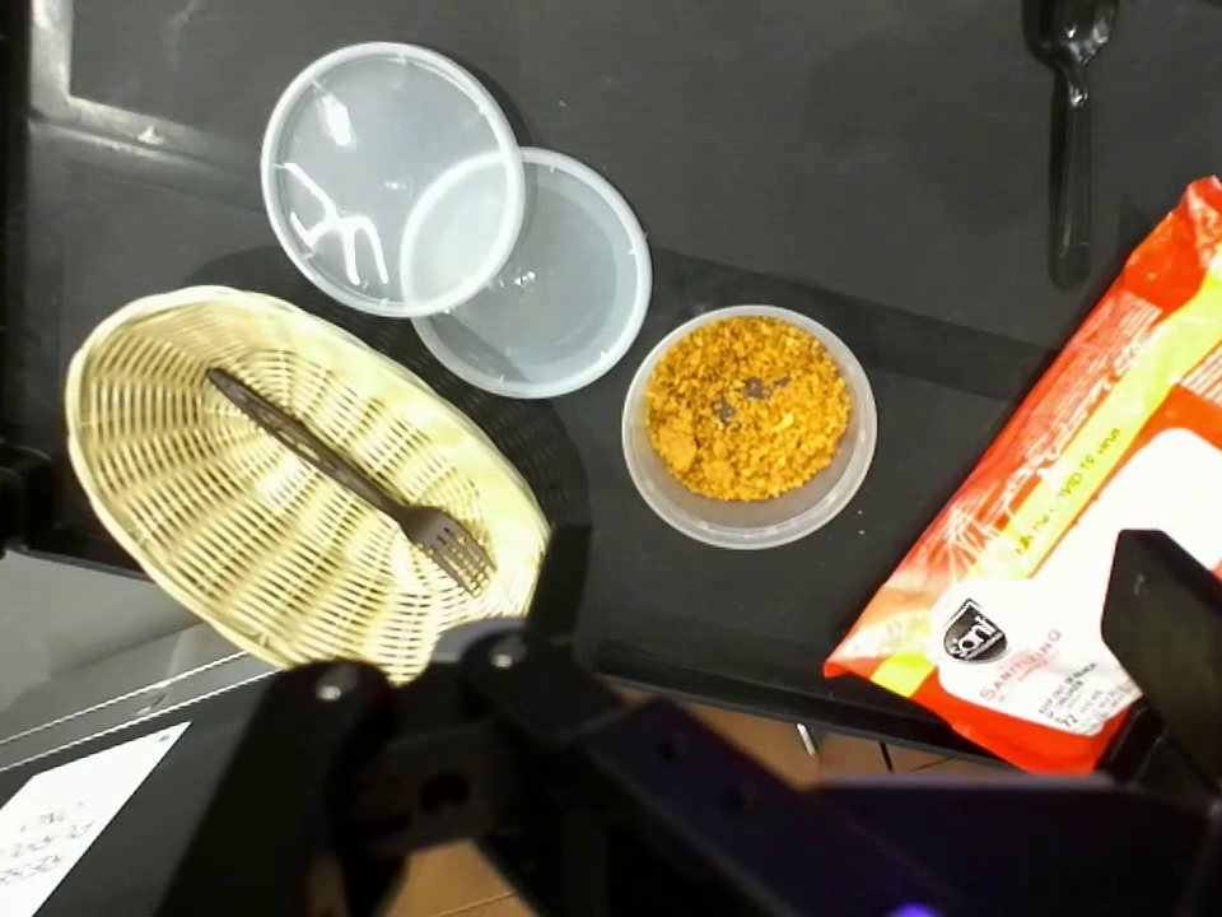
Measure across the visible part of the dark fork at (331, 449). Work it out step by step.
Real size ≈ 15.4 cm
Opposite edges: (244, 380), (483, 572)
Apparent size = sqrt((483 - 244)^2 + (572 - 380)^2) = 307 px
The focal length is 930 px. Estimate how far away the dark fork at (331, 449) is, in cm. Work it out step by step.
Depth = focal length * real size / apparent size = 930 * 15.4 / 307 = 46.7 cm
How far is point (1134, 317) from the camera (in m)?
0.42
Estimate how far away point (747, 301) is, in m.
0.45
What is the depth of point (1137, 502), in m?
0.43
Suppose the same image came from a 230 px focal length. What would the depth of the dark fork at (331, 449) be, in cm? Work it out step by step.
Depth = focal length * real size / apparent size = 230 * 15.4 / 307 = 11.5 cm
